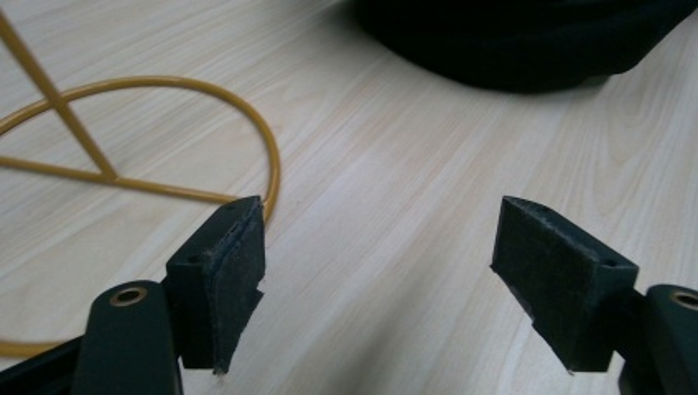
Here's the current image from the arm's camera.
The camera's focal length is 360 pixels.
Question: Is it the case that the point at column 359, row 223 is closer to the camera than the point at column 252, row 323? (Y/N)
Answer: N.

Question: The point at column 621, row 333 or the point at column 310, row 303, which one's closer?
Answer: That's the point at column 621, row 333.

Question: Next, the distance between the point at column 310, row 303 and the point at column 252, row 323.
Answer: ~24 mm

